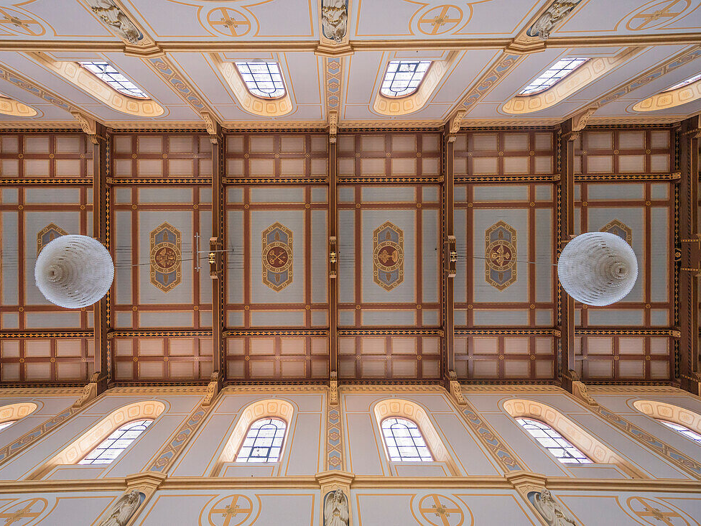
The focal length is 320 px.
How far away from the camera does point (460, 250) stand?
33.8ft

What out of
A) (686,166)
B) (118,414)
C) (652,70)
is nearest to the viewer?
(652,70)

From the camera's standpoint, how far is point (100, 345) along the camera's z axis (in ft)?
30.4

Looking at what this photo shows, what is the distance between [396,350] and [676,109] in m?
10.4

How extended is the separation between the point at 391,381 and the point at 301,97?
8430 mm

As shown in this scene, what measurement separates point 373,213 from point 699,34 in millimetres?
7297

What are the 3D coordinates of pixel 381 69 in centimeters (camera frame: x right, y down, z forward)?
(65, -420, 703)

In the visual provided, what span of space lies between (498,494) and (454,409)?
2808 millimetres

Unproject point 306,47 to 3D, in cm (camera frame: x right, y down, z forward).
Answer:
(-83, -393, 584)

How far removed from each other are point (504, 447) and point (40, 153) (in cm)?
1483

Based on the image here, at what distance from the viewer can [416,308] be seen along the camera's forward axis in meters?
10.3

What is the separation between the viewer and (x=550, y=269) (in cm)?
1045

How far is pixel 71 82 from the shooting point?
22.8ft

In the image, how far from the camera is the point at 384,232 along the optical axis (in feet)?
33.6

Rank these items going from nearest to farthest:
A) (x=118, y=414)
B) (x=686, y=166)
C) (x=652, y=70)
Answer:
(x=652, y=70)
(x=118, y=414)
(x=686, y=166)

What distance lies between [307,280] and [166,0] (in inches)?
283

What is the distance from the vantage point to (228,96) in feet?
25.7

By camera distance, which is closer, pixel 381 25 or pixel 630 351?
pixel 381 25

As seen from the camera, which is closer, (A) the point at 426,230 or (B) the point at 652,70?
(B) the point at 652,70

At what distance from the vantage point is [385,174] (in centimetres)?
1019

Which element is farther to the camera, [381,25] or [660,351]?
[660,351]

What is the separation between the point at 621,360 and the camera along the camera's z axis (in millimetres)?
10538

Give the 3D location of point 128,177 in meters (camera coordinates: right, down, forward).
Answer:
(-6.90, -2.66, 9.62)
